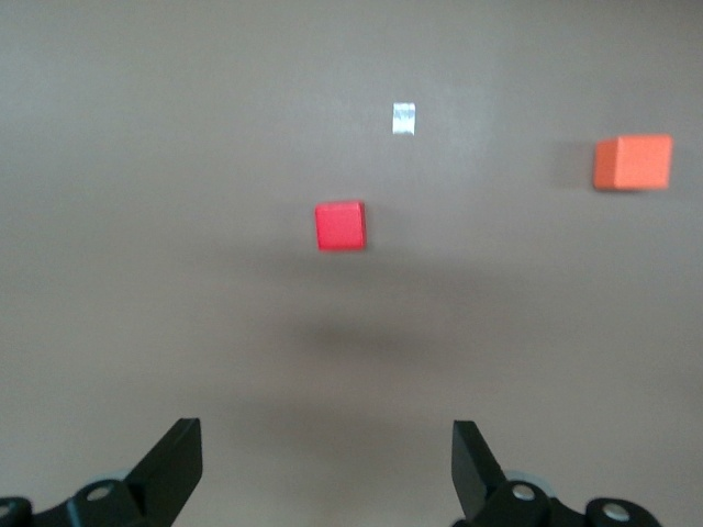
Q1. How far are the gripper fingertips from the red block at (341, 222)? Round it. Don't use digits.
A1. thirty-one centimetres

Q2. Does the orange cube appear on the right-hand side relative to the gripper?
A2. yes

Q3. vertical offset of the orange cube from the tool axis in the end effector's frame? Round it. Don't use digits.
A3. fourteen centimetres up

